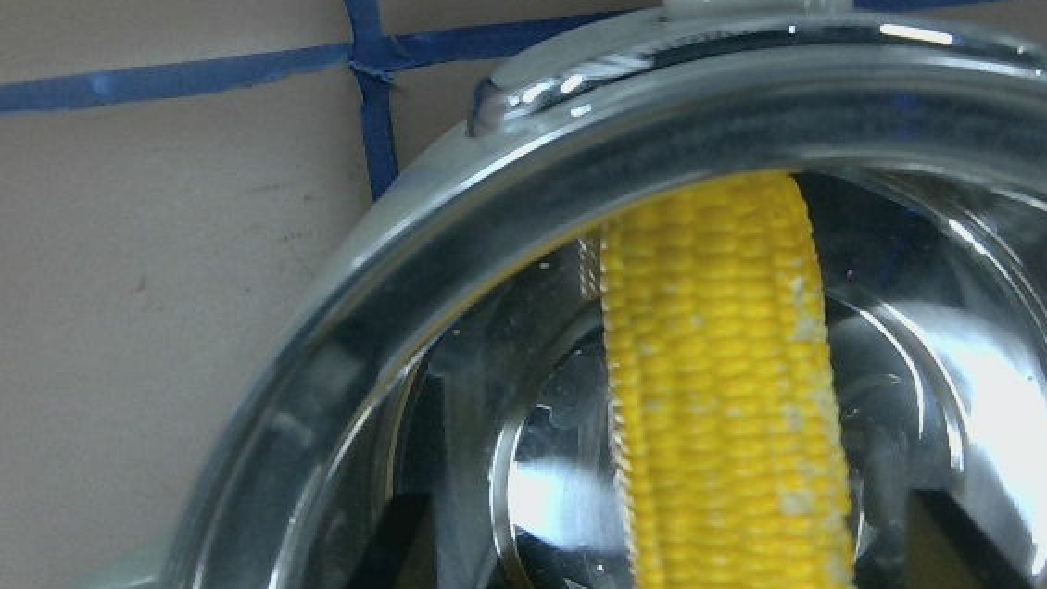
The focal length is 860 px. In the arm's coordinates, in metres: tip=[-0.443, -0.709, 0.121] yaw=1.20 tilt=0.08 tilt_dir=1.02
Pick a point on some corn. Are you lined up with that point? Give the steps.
Corn: pixel (727, 426)
Spot straight below the gripper: (644, 452)
Offset right in the picture ~ 0.019 m
Offset up in the picture ~ 0.006 m
Picture right, in the arm's axes = (cos(yaw), sin(yaw)) = (cos(1.20), sin(1.20)) = (0.362, 0.932)
Picture up, in the arm's axes = (-sin(yaw), cos(yaw)) = (-0.932, 0.362)
Move = offset right * picture right + offset up * picture up = 0.019 * (0.362, 0.932) + 0.006 * (-0.932, 0.362) = (0.001, 0.020) m
Target = tip + move = (-0.443, -0.709) + (0.001, 0.020) = (-0.442, -0.689) m
Length of the move = sqrt(0.001**2 + 0.020**2) = 0.02002 m
Lined up (within 0.02 m)? 0.02002 >= 0.02, so no
